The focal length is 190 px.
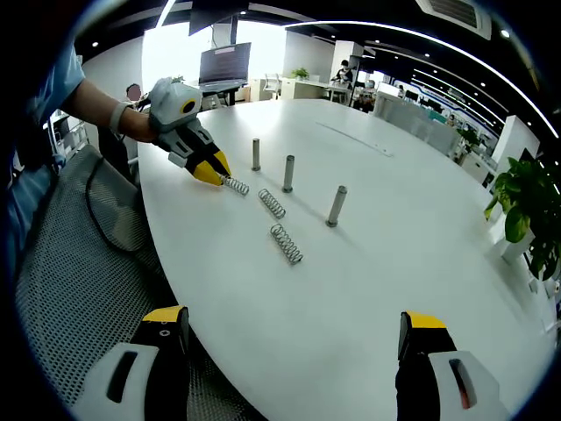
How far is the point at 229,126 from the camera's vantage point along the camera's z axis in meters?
0.501

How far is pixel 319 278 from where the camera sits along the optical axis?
0.627 feet

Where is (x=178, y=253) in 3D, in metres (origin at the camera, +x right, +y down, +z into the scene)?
(-0.132, 0.035, 0.192)

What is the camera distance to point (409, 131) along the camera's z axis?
2.742 feet

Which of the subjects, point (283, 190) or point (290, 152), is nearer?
point (283, 190)

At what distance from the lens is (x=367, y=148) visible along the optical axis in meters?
0.473

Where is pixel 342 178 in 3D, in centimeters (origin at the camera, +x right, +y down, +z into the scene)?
(10.1, -8.5, 33.4)

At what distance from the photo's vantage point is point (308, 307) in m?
0.168

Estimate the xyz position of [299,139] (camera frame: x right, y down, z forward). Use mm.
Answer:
(27, -217, 448)

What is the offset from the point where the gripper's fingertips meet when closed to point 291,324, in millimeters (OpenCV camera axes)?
(-2, 32, 30)

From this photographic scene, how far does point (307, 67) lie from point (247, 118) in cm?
460.1

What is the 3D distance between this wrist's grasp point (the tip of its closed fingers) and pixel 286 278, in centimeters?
6.3

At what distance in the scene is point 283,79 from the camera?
2919 mm

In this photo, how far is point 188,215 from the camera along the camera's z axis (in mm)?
235

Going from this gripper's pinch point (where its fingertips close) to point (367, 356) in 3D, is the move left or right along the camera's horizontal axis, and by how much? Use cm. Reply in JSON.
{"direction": "right", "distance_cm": 7.1}

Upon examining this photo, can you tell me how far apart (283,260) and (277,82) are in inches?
164.29

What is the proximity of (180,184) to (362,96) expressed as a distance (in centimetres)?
410.0

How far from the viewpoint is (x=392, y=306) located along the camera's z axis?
170mm

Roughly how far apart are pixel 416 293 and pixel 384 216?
0.445 feet

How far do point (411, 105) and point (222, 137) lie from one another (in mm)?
1098

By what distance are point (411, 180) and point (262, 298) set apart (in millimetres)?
431

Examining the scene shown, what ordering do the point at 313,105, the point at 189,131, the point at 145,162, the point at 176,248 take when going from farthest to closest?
the point at 313,105 → the point at 145,162 → the point at 189,131 → the point at 176,248

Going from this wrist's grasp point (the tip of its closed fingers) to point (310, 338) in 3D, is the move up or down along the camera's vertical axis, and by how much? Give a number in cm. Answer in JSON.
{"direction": "down", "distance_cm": 4.4}

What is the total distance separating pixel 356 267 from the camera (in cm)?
20.5

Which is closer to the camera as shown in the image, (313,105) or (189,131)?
(189,131)

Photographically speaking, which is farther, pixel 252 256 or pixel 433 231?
pixel 433 231

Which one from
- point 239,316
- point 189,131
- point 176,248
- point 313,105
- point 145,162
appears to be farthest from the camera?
point 313,105
